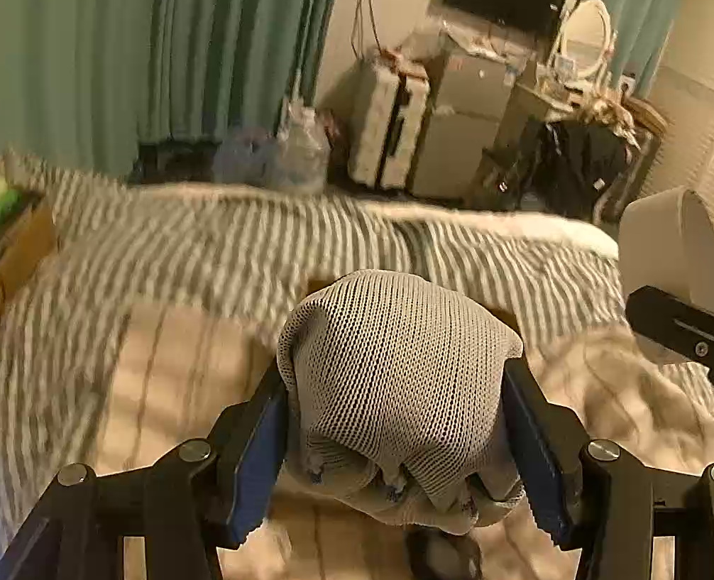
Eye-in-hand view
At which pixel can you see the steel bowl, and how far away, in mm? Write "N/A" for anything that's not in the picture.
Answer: N/A
At which pixel can you see the bundled grey knit sock, and how far away, in mm? Write "N/A" for anything that's not in the picture.
Answer: (400, 380), 100 mm
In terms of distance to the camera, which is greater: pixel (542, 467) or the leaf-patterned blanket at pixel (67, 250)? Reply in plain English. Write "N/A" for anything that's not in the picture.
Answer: N/A
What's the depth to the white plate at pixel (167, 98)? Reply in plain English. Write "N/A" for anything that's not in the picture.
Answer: N/A
